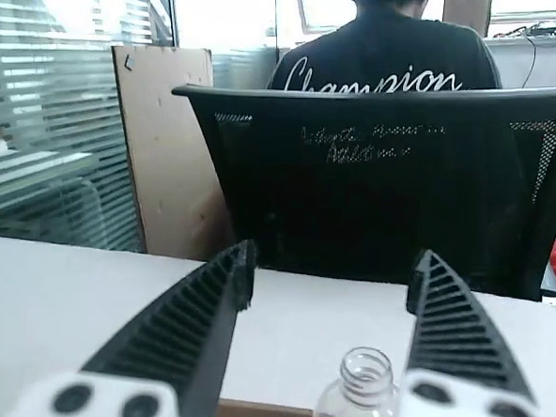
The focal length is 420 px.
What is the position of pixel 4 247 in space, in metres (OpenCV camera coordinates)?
(-0.378, 0.054, 0.593)

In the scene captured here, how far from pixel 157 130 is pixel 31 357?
0.749 metres

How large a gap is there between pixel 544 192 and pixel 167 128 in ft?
2.852

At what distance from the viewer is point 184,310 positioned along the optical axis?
0.101 m

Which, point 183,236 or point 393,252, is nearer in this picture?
point 393,252

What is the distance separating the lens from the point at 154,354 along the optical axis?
0.290ft

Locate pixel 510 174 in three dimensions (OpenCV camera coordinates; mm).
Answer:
(236, -35, 428)

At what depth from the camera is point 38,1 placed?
2.776ft

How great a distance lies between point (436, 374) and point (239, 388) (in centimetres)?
26.8

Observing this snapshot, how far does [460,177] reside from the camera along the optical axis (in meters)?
0.448

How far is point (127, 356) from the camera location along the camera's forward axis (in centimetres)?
8.6

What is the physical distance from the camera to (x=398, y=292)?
43.4cm

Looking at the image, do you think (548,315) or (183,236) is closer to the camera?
(548,315)

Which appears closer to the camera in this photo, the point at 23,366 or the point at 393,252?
the point at 23,366

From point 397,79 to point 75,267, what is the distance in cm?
50.2

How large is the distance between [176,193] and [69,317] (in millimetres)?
715

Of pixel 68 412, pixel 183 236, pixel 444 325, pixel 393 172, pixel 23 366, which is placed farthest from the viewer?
pixel 183 236

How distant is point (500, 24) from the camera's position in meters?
1.740

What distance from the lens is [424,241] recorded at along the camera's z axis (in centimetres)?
50.4

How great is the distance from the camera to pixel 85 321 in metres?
0.413

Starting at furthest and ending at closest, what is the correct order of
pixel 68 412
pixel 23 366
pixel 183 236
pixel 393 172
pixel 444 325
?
1. pixel 183 236
2. pixel 393 172
3. pixel 23 366
4. pixel 444 325
5. pixel 68 412

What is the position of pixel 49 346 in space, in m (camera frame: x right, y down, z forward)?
(-0.201, 0.121, 0.379)

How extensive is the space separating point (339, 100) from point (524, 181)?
207 mm
